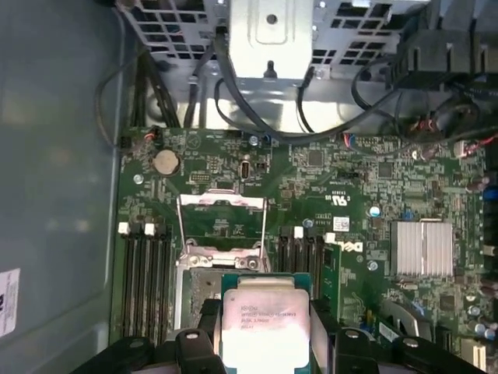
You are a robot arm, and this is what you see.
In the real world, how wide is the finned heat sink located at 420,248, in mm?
about 49 mm
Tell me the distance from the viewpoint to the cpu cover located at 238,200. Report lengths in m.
about 0.231 m
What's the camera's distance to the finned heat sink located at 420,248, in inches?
about 9.5 in
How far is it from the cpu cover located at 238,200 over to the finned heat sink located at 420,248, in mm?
about 148 mm
